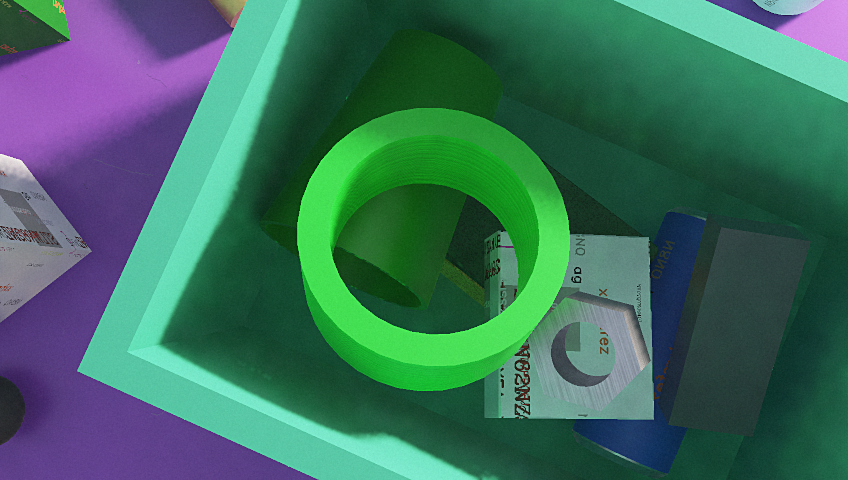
Depth-wise, of the nut at 558,364 and the block at 732,324, the nearer is the nut.
The depth of the surface at 316,231 is 35.9 centimeters.
Seen from the camera, the surface at 586,301 lies at a depth of 37.8 centimeters.
The z-distance from the camera to the surface at 479,224 is 49.3 centimeters.
As the crow flies, the block at 732,324 to the surface at 630,415 is 6.6 centimeters.
The direct distance between the surface at 586,301 and the nut at 558,364 works out to 2.8 centimeters.
From the lens, the surface at 734,406 is about 47.5 centimeters away.
The surface at 512,463 appears at a camera distance of 48.3 centimeters.
